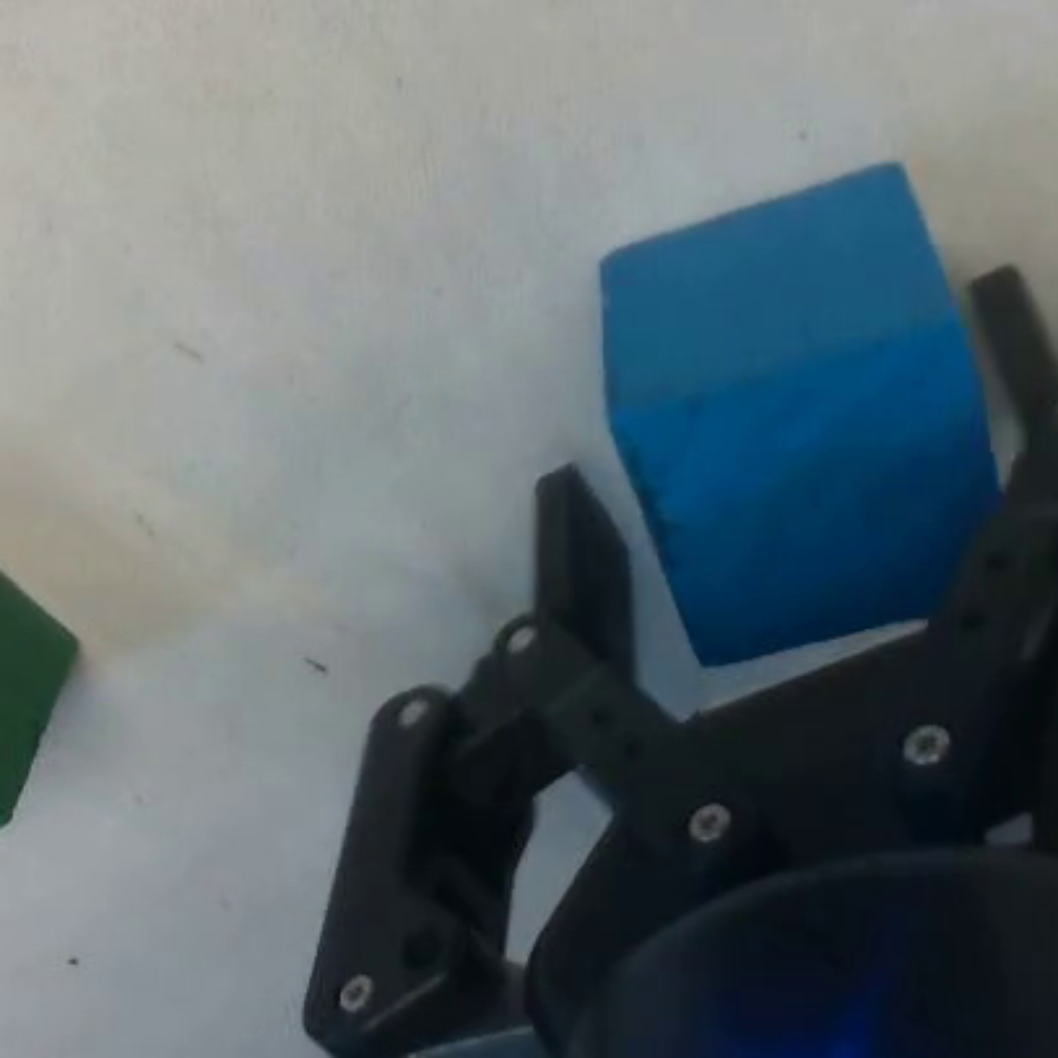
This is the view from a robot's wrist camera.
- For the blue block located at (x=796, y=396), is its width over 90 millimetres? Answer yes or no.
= No.
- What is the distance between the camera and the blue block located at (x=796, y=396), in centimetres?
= 21.1
